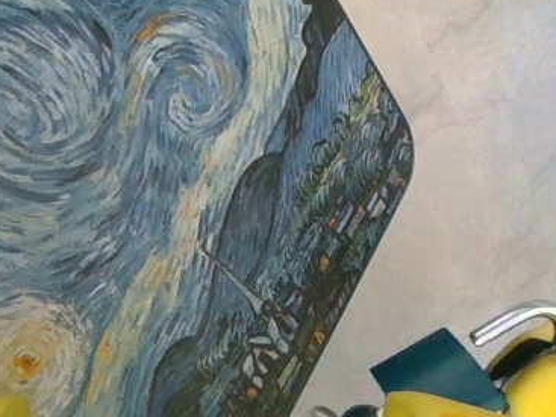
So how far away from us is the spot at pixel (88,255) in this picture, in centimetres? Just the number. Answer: 9.8
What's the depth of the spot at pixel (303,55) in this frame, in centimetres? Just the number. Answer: 14.0
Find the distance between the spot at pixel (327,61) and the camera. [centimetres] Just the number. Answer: 14.6
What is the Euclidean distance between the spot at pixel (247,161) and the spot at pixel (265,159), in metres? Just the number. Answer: 0.005
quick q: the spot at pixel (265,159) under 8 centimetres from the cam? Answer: no
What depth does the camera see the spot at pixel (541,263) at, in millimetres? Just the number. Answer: 422
